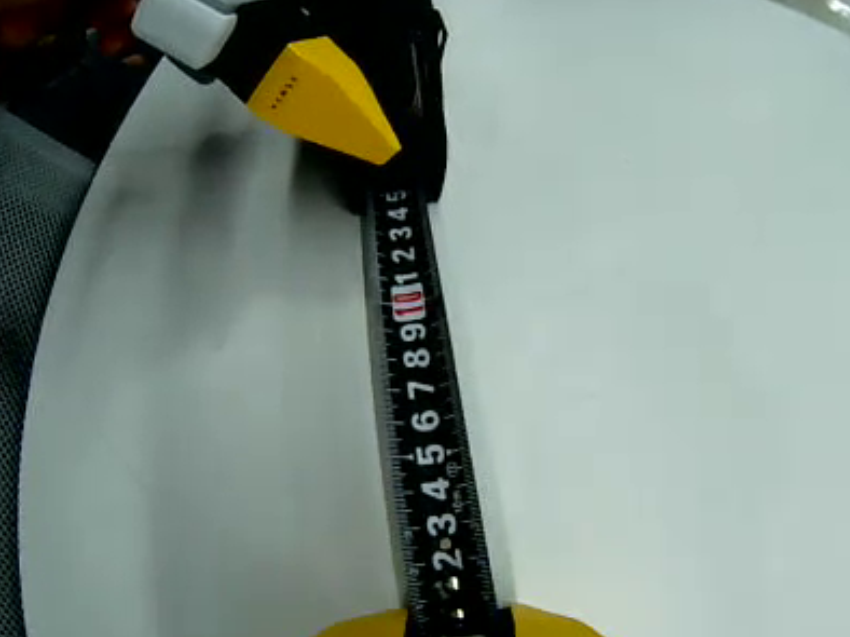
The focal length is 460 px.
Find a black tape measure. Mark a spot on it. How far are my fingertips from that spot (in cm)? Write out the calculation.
Where the fingertips would meet: pixel (474, 590), depth ≈ 12.5 cm
Black tape measure: pixel (423, 445), depth ≈ 12.1 cm
Forward = object depth - fingertip depth = 12.1 - 12.5 = -0.4 cm
Right of the fingertips ≈ -1.4 cm
Down from the fingertips ≈ -4.5 cm
Distance = √(forward² + right² + down²) = √((-0.4)² + (-1.4)² + (-4.5)²) = 4.7 cm
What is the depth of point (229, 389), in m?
0.146
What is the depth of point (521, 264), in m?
0.158
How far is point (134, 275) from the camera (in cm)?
16.3
